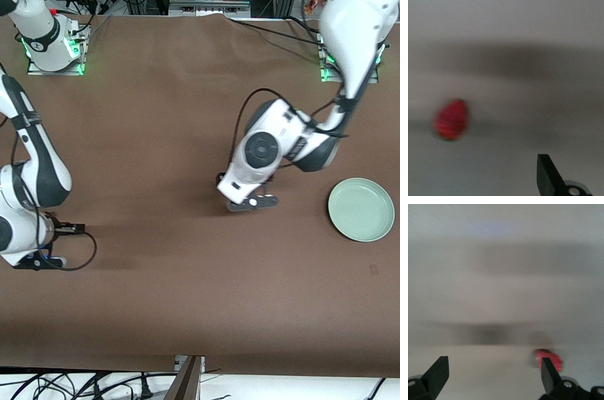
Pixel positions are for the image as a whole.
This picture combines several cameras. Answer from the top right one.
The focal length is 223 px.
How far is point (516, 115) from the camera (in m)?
0.217
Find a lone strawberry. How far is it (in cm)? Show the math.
Location: (452, 119)
Opposite edges: (437, 134), (467, 107)
Size in pixels = √((467 − 437)² + (134 − 107)²) = 40 px
Actual size ≈ 3.8 cm
Depth = focal length × actual size ÷ size in pixels = 223 × 3.8 ÷ 40 = 21.2 cm
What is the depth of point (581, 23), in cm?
19.0
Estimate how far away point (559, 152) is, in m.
0.227
